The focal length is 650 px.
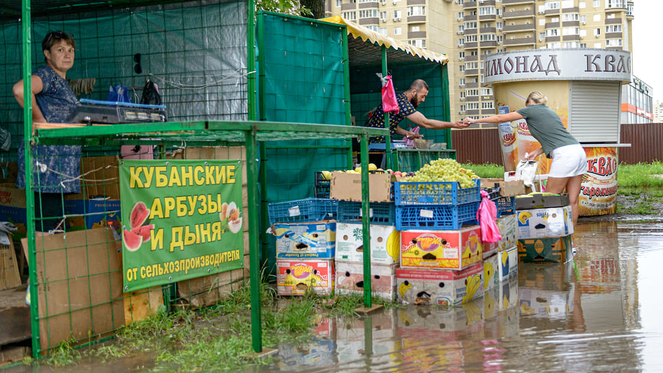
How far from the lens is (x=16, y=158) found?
800 centimetres

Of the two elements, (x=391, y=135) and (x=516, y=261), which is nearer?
(x=516, y=261)

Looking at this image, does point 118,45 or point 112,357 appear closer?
point 112,357

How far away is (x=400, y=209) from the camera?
6.43 meters

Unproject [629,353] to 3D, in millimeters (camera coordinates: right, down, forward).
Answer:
(2159, 1207, 4676)

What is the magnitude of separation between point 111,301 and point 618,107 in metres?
11.2

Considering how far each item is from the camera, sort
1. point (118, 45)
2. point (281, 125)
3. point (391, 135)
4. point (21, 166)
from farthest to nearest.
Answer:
1. point (391, 135)
2. point (118, 45)
3. point (21, 166)
4. point (281, 125)

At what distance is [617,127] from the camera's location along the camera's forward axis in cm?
1307

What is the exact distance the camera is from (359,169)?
7.12 meters

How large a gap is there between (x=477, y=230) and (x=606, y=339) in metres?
1.82

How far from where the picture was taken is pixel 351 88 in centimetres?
1386

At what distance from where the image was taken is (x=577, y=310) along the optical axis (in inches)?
236

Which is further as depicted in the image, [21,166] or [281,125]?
[21,166]

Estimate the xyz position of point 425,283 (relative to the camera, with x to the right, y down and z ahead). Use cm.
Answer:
(92, 95, 634)

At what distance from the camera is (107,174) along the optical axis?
6469 mm

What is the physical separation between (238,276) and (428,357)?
105 inches

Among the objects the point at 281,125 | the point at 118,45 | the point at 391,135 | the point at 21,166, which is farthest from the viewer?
the point at 391,135

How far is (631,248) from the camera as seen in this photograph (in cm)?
930

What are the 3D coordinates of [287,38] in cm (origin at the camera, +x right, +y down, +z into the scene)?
(-54, -182, 792)

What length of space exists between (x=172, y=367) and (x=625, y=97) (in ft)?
198

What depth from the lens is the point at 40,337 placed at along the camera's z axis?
493 centimetres

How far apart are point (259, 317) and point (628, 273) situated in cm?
495

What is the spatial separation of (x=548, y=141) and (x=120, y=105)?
6042 mm
